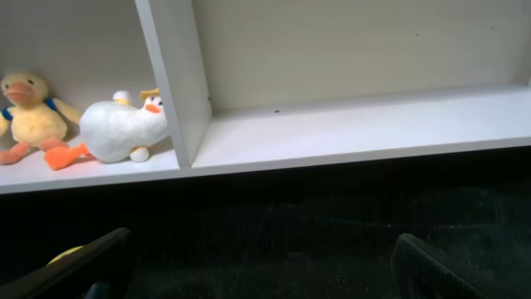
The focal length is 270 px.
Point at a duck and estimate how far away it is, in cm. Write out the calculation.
Pixel: (120, 128)
Endpoints: (102, 101), (108, 162)
Apparent size = sqrt((108 - 102)^2 + (162 - 101)^2) = 61 px
Actual size ≈ 7.4 cm
Distance = focal length * actual size / apparent size = 270 * 7.4 / 61 = 32.8 cm
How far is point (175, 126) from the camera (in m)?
0.290
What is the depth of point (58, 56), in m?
0.414
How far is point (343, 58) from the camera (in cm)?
44.0
